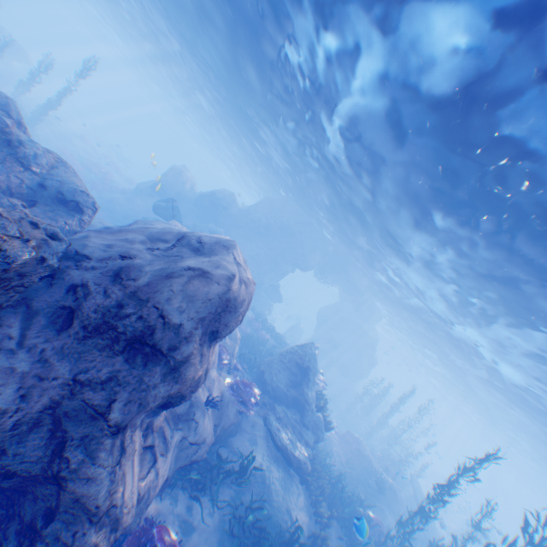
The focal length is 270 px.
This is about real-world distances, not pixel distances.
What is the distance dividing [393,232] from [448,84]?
389 inches

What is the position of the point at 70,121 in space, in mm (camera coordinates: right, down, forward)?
(-27484, -20541, 37031)

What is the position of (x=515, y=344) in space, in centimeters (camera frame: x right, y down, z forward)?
(1330, 392, 1501)

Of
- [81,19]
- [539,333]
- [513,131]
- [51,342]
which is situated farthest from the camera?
[81,19]

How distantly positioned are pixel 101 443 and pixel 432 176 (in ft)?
40.4

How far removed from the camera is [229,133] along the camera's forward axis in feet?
97.0

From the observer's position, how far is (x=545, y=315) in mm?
11211

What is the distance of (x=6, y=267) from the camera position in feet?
11.6

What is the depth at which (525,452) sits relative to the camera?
110 feet

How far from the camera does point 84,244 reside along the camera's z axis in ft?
18.4

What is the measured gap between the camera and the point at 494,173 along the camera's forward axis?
8.15 m

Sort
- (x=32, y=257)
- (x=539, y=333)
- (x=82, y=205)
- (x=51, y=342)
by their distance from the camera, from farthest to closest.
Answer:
(x=539, y=333)
(x=82, y=205)
(x=51, y=342)
(x=32, y=257)

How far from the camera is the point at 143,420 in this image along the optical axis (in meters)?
5.12

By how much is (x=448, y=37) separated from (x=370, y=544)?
57.6 feet

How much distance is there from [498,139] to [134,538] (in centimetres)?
1306

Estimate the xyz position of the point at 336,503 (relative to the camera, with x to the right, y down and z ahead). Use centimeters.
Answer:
(277, 1016, 1206)

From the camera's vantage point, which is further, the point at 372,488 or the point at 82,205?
the point at 372,488

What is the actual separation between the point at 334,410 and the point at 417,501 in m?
10.8

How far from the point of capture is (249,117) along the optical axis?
20.9 metres

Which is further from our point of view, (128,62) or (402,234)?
(128,62)

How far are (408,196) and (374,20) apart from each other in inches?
271

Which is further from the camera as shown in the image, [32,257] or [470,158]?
[470,158]

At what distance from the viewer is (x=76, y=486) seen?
161 inches
